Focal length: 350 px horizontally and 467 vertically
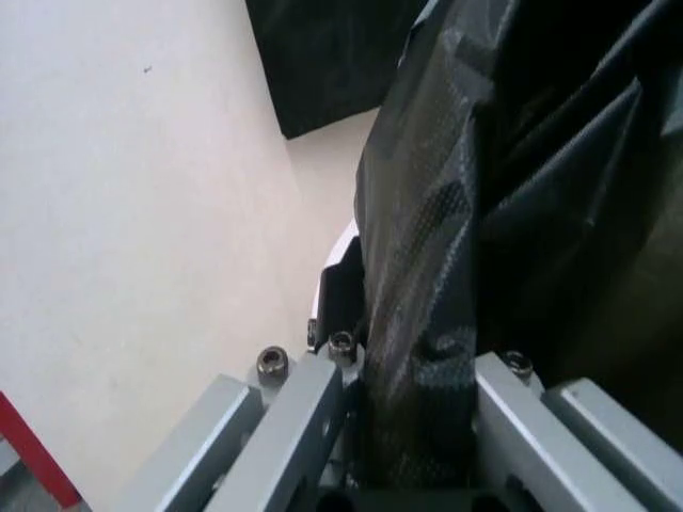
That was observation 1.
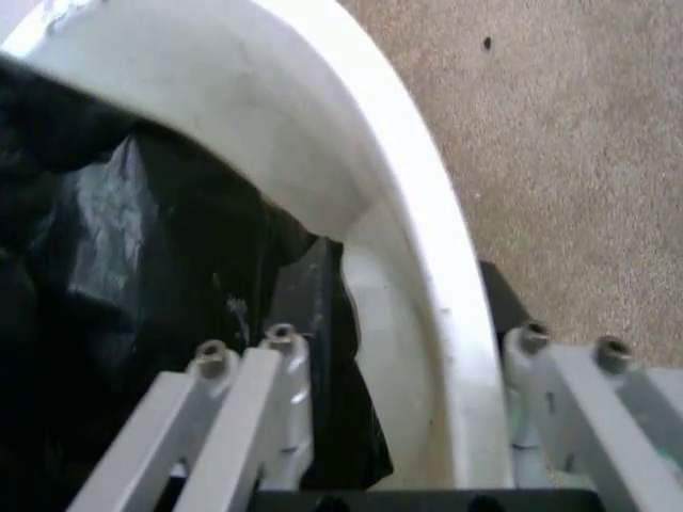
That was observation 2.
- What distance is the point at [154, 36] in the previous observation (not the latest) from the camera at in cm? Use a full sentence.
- The distance from the camera to the point at [154, 36] in the previous observation (not the latest) is 32.9 cm.
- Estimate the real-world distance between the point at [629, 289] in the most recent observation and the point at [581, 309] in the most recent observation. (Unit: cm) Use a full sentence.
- The direct distance between the point at [629, 289] in the most recent observation and the point at [581, 309] in the most recent observation works out to 4.4 cm.
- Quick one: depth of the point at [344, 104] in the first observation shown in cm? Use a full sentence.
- Looking through the camera, the point at [344, 104] in the first observation shown is about 36.2 cm away.
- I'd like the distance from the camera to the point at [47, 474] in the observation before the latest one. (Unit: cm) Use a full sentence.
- From the look of it, the point at [47, 474] in the observation before the latest one is 58.5 cm from the camera.
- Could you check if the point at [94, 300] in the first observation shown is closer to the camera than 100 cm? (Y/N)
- Y
